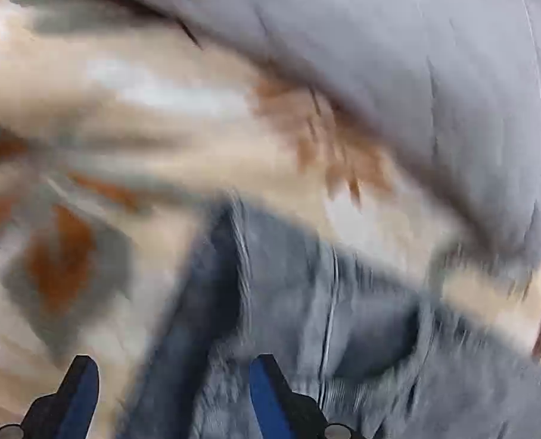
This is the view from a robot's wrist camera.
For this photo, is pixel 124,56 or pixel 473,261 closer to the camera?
Pixel 124,56.

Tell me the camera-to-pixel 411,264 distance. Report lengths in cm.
25.0 cm.

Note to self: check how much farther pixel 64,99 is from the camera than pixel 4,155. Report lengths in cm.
2.3 cm.

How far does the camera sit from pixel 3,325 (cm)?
11.0 cm.

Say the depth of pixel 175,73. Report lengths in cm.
19.9 cm.

